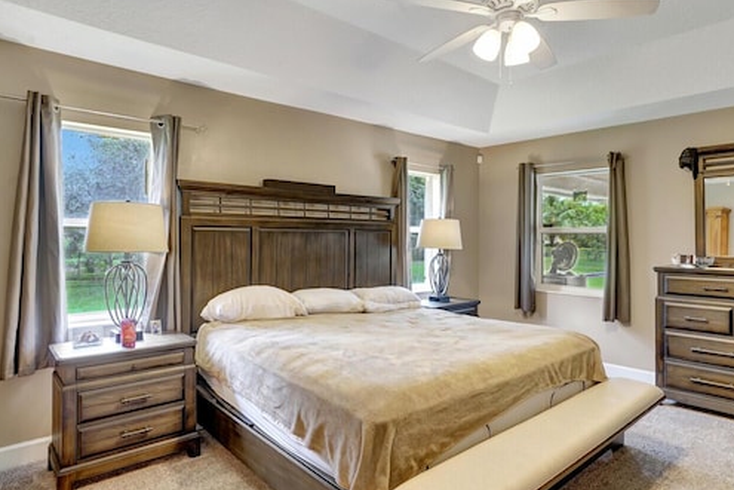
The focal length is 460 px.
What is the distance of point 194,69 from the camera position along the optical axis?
10.8 ft

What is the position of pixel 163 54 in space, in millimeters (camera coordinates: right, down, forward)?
(-1297, -1228, 3054)

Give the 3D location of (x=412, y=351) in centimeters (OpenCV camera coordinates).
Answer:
(26, 58, 251)

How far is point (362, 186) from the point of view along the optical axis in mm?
4707

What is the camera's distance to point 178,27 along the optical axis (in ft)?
9.60

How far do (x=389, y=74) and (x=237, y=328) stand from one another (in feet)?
7.76

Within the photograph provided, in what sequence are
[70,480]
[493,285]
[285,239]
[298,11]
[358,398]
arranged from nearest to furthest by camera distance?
1. [358,398]
2. [70,480]
3. [298,11]
4. [285,239]
5. [493,285]

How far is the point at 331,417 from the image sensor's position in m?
1.88

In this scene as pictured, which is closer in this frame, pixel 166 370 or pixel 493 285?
pixel 166 370

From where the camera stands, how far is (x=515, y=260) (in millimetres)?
5367

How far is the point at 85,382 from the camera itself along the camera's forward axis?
2643 millimetres

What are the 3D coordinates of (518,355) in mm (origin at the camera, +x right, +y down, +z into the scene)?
(820, 595, 2448)

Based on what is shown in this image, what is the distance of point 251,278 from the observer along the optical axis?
3809 millimetres

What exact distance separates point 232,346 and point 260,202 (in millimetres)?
1493

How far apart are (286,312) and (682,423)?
3093 mm

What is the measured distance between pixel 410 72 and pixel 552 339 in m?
2.50

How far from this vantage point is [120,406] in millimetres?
2745

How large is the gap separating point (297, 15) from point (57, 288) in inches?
92.0

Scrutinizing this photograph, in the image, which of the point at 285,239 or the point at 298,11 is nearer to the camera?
the point at 298,11

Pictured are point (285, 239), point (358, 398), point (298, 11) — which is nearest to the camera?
point (358, 398)

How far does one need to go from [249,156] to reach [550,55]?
2.47 m

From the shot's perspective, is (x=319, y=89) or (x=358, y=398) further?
(x=319, y=89)

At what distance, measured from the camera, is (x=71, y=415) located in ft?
8.51
